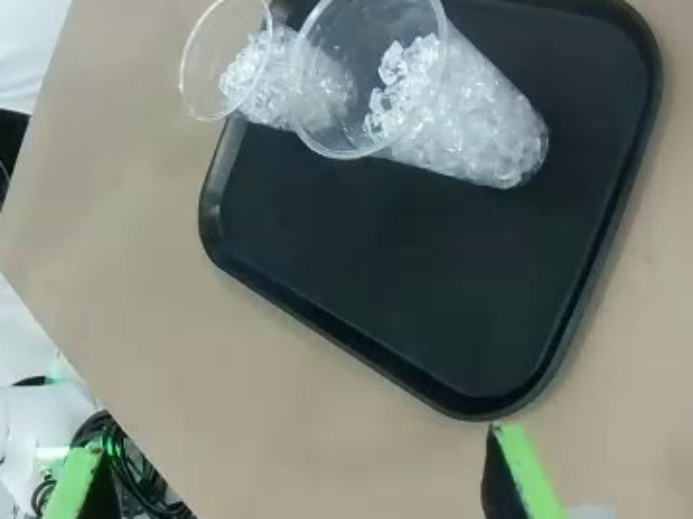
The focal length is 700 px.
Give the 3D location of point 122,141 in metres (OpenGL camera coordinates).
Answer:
(-0.276, 0.147, -0.835)

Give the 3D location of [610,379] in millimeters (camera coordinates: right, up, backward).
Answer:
(146, -65, -364)

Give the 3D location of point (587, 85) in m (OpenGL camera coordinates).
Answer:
(0.146, 0.101, -0.396)

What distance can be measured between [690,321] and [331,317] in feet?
0.880

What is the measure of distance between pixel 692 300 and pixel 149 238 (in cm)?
57.2

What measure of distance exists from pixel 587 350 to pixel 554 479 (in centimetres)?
7.6

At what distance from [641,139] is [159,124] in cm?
56.3

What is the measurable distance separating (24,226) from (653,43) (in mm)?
1001

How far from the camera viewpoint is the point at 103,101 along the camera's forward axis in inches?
35.52

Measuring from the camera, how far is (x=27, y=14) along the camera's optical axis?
6.854 ft

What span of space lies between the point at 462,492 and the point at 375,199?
21.4cm

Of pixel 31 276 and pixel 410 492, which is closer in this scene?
pixel 410 492

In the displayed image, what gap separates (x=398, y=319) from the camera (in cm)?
47.7

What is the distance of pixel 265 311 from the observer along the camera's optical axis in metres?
0.584

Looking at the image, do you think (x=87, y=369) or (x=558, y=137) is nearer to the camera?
(x=558, y=137)

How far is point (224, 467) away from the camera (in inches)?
23.31

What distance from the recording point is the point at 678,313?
1.119 ft

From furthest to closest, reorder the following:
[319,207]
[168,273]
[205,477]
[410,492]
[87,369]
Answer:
[87,369], [168,273], [205,477], [319,207], [410,492]

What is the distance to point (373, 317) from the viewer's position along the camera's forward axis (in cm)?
49.4

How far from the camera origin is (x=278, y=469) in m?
0.541

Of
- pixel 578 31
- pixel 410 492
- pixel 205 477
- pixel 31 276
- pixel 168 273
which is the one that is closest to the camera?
pixel 578 31

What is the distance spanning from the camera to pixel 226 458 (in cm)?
59.1

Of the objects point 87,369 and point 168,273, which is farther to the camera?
point 87,369
